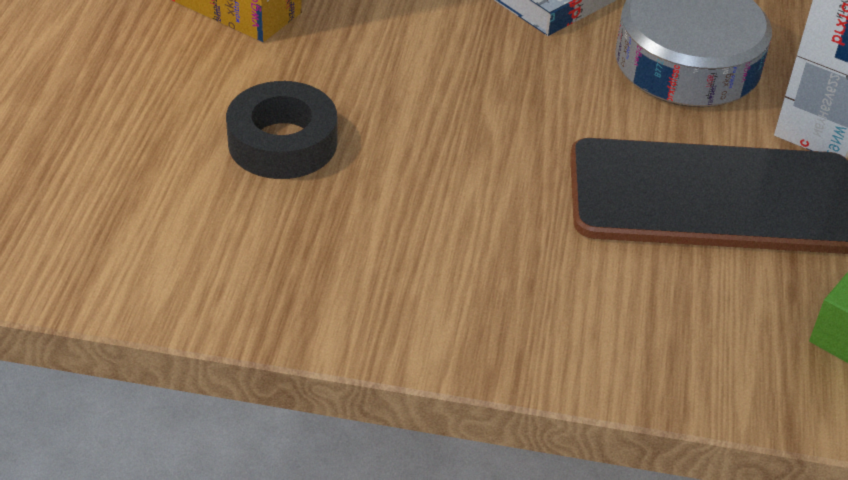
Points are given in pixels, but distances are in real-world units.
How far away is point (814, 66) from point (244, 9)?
0.319 metres

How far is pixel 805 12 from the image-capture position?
84.7cm

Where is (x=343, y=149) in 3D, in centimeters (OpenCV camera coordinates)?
(-4.3, -4.9, 73.9)

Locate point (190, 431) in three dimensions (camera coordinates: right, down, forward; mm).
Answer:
(-284, 233, 1676)

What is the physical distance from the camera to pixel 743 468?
619mm

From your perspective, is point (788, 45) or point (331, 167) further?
point (788, 45)

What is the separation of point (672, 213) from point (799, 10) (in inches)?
8.69

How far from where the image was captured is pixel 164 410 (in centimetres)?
169.7

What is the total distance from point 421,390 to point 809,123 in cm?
27.4

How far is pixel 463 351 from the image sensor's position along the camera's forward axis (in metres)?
0.642

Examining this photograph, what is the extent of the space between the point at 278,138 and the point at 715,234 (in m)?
0.228

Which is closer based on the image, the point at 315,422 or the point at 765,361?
the point at 765,361

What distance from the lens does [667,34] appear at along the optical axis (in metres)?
0.766

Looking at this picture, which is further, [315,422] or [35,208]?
[315,422]

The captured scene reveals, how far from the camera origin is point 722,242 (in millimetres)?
694

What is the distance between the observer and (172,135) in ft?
2.433

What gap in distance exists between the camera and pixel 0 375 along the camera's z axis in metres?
1.726
